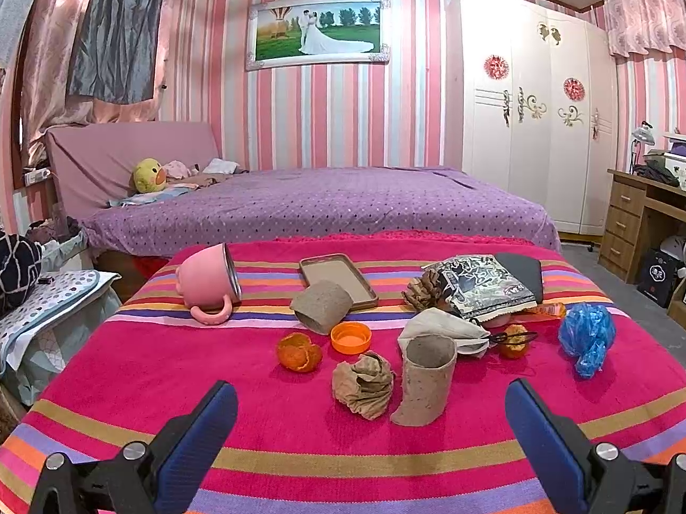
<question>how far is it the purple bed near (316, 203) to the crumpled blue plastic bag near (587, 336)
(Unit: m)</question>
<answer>1.050 m</answer>
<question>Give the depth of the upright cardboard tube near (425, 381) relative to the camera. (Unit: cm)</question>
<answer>Estimated at 20.8 cm.</answer>
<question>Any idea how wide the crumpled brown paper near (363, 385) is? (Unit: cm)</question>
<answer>About 4.6 cm.</answer>
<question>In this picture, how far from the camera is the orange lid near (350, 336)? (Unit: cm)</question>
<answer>I'd say 33.5 cm.</answer>
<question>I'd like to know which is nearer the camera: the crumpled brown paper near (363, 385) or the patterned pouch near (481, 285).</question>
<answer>The crumpled brown paper is nearer.</answer>
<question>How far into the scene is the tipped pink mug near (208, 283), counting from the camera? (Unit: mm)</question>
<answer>About 354 mm.</answer>
